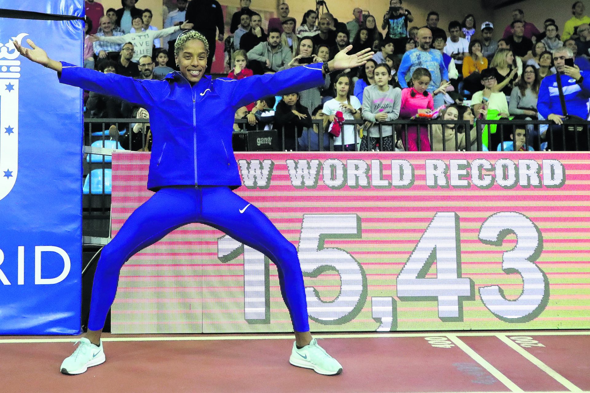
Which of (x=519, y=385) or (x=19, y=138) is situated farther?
(x=19, y=138)

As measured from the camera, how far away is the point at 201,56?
4.13 meters

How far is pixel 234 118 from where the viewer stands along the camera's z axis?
4230 mm

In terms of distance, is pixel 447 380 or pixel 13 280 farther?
pixel 13 280

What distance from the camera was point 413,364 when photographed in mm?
4066

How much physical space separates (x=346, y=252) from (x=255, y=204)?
0.83m

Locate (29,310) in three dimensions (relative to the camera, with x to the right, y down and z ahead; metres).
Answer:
(-2.04, 0.88, 4.89)

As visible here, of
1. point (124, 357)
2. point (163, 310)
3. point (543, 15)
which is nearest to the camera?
point (124, 357)

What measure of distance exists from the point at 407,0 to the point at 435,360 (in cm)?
1143

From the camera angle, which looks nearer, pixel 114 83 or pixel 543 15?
pixel 114 83

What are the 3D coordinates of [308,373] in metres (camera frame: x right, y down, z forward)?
(0.08, 1.08, 3.88)

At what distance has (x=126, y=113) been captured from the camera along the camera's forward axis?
817 cm

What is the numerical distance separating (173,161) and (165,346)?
1.43m

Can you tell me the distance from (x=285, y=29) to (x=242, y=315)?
23.2ft

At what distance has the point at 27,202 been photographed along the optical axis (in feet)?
16.1

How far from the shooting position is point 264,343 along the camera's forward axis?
15.4ft

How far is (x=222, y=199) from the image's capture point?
4.02 metres

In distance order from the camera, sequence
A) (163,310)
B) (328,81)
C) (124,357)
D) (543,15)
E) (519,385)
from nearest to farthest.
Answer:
(519,385), (124,357), (163,310), (328,81), (543,15)

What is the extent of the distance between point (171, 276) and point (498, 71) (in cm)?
707

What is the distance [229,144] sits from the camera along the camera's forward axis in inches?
163

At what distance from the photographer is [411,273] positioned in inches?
201

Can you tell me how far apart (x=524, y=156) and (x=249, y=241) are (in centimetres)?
260

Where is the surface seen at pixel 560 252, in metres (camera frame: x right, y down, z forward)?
(2.17, 0.46, 5.19)
